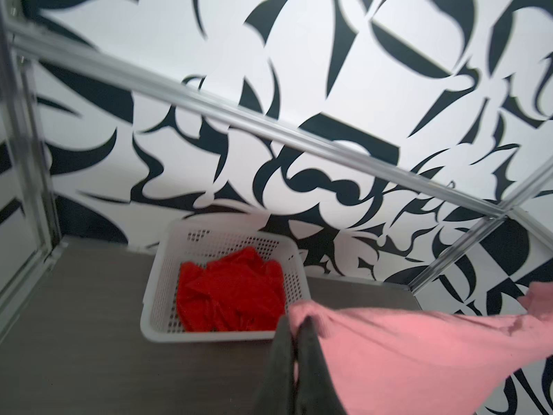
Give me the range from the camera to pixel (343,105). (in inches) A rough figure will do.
19 inches
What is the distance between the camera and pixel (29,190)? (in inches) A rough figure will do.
20 inches
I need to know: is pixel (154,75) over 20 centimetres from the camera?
Yep
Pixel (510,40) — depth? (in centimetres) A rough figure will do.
41 centimetres
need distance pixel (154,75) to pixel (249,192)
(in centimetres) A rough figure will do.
30 centimetres
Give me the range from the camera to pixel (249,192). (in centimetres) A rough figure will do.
60 centimetres
